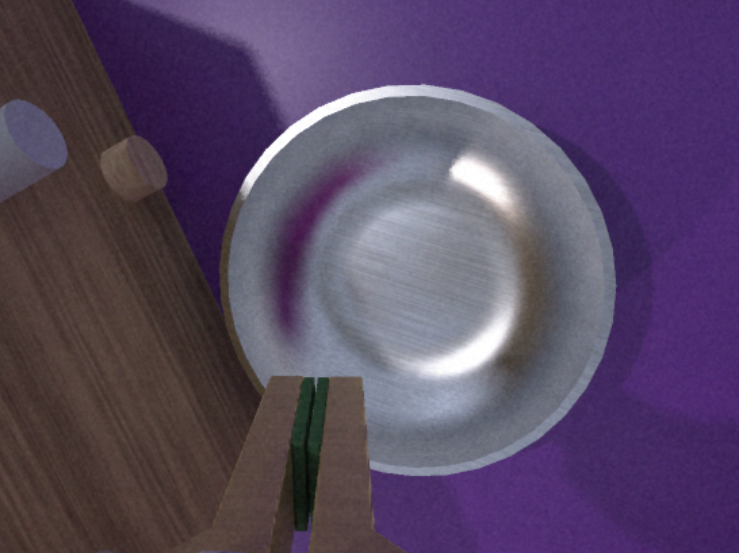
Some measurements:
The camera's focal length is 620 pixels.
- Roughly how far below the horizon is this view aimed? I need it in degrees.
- 74 degrees
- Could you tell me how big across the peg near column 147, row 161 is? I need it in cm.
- 2 centimeters
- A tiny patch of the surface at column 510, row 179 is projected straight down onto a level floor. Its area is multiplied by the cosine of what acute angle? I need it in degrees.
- 41 degrees
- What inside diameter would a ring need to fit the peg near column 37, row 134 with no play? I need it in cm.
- 2 centimeters
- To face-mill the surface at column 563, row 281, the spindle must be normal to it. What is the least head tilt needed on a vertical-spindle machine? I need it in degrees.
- 48 degrees
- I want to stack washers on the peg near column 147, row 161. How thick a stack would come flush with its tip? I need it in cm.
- 1 centimeter
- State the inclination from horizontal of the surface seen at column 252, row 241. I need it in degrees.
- 63 degrees
